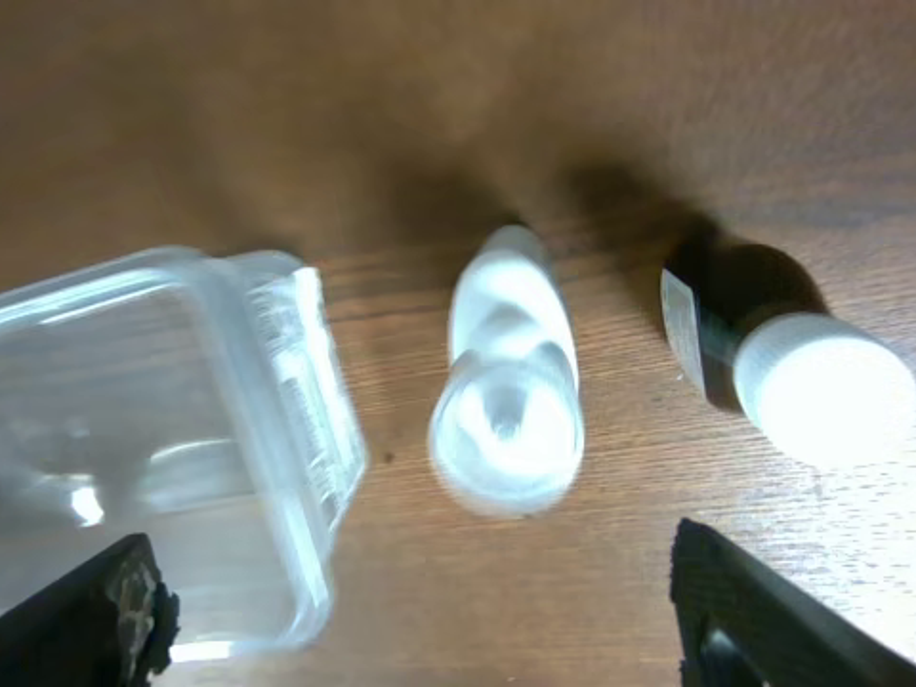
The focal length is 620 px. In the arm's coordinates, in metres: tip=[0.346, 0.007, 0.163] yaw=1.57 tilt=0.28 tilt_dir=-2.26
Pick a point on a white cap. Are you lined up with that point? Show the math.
White cap: pixel (825, 384)
Where the gripper would land: (482, 324)
Gap right in the picture ~ 0.081 m
Gap up in the picture ~ 0.016 m, after correcting for the viewing angle (in raw pixels, the point is below the landing spot)
Picture right, in the arm's axes = (cos(yaw), sin(yaw)) = (cos(1.57), sin(1.57)) = (0.001, 1.000)
Picture up, in the arm's axes = (-sin(yaw), cos(yaw)) = (-1.000, 0.001)
Move = gap right * picture right + gap up * picture up = 0.081 * (0.001, 1.000) + 0.016 * (-1.000, 0.001) = (-0.016, 0.081) m
New position = tip + move = (0.346, 0.007) + (-0.016, 0.081) = (0.330, 0.088) m
Distance to move = sqrt((-0.016)**2 + 0.081**2) = 0.083 m
Lined up (within 0.02 m)? 0.083 >= 0.02, so no
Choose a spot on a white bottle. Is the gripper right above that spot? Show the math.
White bottle: pixel (506, 437)
Where the gripper would land: (482, 324)
Gap right in the picture ~ 0.015 m
Gap up in the picture ~ -0.004 m
Picture right, in the arm's axes = (cos(yaw), sin(yaw)) = (cos(1.57), sin(1.57)) = (0.001, 1.000)
Picture up, in the arm's axes = (-sin(yaw), cos(yaw)) = (-1.000, 0.001)
Move = gap right * picture right + gap up * picture up = 0.015 * (0.001, 1.000) + (-0.004) * (-1.000, 0.001) = (0.004, 0.015) m
New position = tip + move = (0.346, 0.007) + (0.004, 0.015) = (0.350, 0.022) m
Distance to move = sqrt(0.004**2 + 0.015**2) = 0.016 m
Lined up (within 0.02 m)? 0.016 < 0.02, so yes
